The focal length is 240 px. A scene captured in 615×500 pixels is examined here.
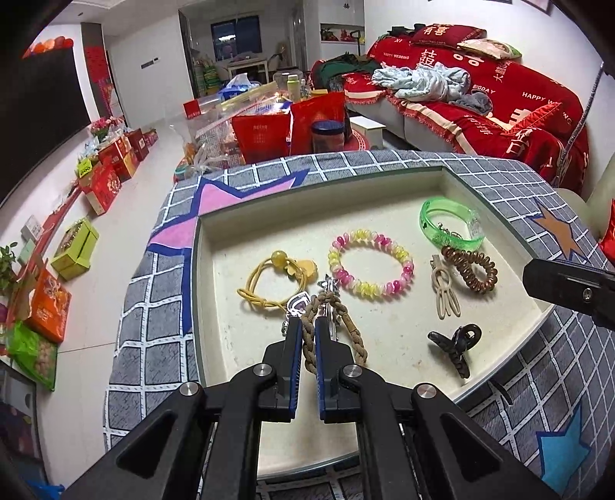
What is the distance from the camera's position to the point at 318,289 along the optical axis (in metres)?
0.181

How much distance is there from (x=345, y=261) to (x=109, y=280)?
1.327 meters

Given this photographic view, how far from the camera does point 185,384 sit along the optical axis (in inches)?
2.62

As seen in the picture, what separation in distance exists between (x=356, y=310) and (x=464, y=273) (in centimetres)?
9.7

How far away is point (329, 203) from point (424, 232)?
99 millimetres

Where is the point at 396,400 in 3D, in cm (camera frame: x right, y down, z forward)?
(2.9, 4.6, 6.7)

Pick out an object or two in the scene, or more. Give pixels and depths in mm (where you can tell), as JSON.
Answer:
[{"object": "red sofa", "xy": [500, 103]}, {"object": "silver clip", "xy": [328, 286]}, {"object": "beige clip", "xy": [444, 293], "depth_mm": 168}, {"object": "jar", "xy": [327, 136], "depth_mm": 574}, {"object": "brown coil tie", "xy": [470, 266]}, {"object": "floor", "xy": [138, 208], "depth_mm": 1328}]

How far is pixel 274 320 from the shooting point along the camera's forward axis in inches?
6.64

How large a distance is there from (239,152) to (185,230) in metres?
0.478

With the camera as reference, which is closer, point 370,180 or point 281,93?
point 370,180

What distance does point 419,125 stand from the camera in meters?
1.112

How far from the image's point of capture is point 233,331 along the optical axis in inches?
6.51

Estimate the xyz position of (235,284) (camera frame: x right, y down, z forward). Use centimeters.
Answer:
(-6.3, 1.8, 19.2)

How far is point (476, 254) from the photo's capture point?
17.5cm

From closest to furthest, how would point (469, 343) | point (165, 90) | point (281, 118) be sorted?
1. point (469, 343)
2. point (281, 118)
3. point (165, 90)

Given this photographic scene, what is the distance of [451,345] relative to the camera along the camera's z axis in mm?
131

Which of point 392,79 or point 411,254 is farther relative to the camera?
point 392,79

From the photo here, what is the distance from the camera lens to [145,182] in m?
1.582
